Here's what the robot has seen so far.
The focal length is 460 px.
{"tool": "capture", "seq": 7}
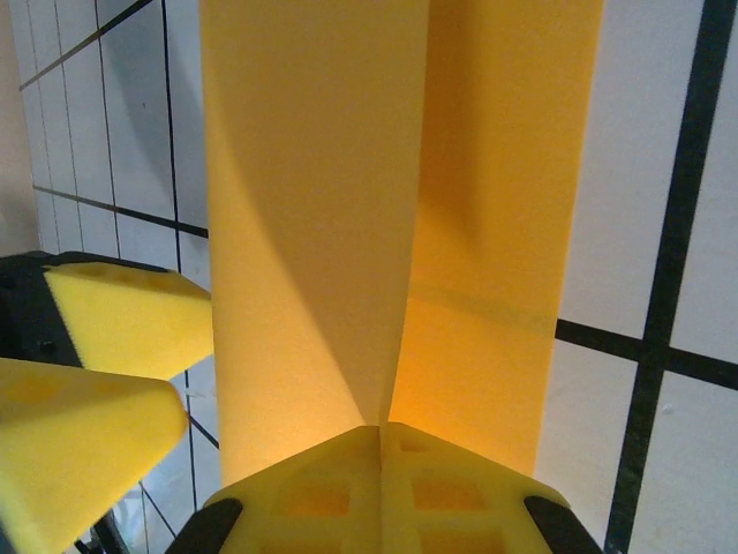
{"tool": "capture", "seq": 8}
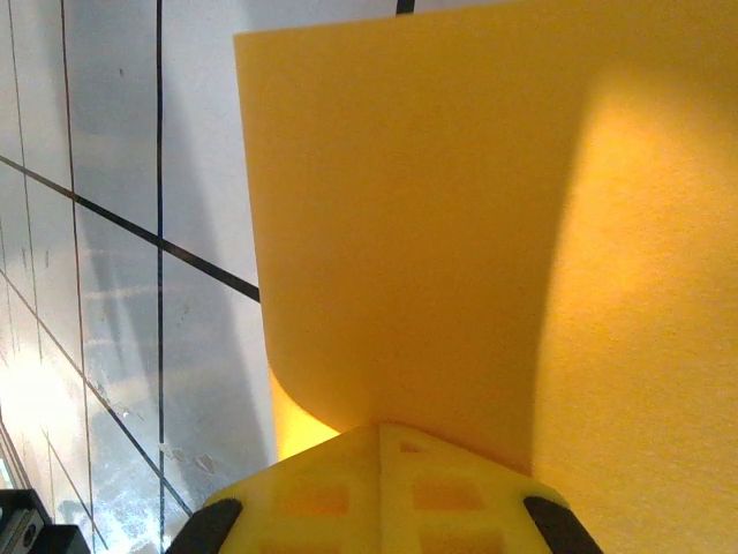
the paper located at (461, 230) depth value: 3 inches
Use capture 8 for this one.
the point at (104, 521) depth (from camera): 10 inches
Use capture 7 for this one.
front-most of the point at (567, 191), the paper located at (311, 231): the point at (567, 191)
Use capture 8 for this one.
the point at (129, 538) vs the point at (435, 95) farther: the point at (129, 538)
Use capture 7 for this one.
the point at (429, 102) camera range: 4 inches
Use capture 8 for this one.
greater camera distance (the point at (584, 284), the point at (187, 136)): the point at (187, 136)
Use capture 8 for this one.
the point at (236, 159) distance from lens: 5 inches
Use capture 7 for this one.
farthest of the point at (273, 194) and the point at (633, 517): the point at (273, 194)
